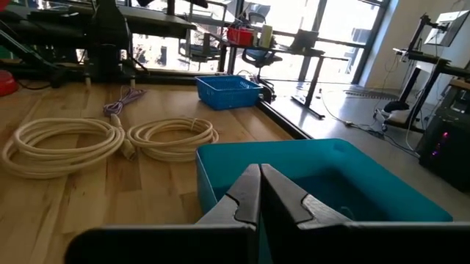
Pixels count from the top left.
How much do the fingers need to go left or right to get in line with the bin @ [331, 182]?
Right: 13.9 cm
Quick check: fingertips to the bin @ [331, 182], along the approach axis, how far?
23.5 cm
